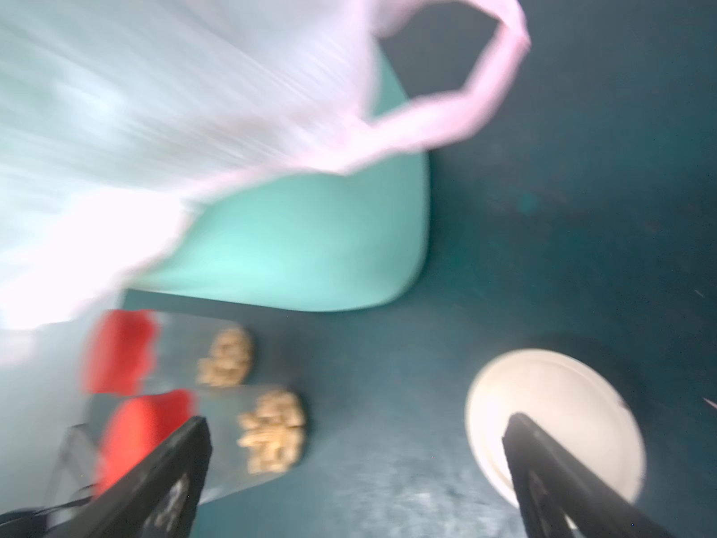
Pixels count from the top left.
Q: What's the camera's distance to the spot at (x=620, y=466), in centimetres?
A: Maybe 14.8cm.
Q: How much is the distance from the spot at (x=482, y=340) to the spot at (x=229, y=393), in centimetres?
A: That's roughly 20.2cm.
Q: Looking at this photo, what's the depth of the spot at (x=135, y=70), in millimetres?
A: Close to 72mm.
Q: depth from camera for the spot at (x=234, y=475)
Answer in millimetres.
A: Around 231mm.
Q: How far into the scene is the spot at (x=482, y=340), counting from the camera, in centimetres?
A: Maybe 21.2cm.
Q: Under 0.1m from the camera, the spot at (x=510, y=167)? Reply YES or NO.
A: NO
